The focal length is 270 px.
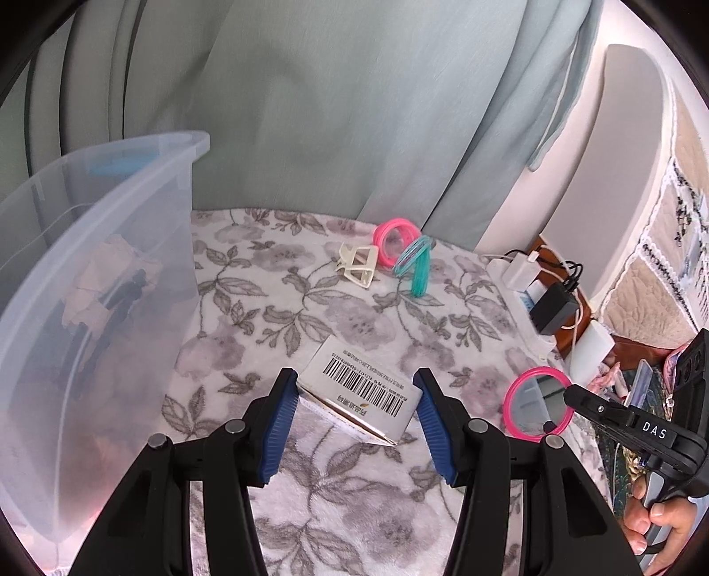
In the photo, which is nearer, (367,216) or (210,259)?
(210,259)

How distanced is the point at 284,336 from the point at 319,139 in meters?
0.250

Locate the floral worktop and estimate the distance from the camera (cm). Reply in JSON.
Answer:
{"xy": [354, 496], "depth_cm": 15.9}

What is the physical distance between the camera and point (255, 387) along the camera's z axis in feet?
0.665

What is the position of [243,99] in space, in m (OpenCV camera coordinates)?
(-0.135, -0.254, 0.247)

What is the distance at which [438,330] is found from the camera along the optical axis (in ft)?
0.973

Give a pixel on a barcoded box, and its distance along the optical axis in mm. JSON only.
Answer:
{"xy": [361, 394], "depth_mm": 101}

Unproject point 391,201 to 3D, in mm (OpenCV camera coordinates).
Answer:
(56, -146, 368)

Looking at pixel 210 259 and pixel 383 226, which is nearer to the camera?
pixel 210 259

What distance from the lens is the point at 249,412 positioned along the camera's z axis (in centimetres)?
8.4

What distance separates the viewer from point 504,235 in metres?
0.454

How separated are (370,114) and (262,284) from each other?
9.57 inches

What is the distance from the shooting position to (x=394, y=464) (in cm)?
18.2

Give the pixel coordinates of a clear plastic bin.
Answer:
[102,283]

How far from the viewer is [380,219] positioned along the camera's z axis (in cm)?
39.4

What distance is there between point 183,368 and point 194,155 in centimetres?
16.7

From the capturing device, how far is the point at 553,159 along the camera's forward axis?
1.037 feet

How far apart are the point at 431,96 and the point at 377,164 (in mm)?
122

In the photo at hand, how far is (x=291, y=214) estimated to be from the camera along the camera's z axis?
1.238 ft

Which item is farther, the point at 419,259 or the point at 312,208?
the point at 312,208
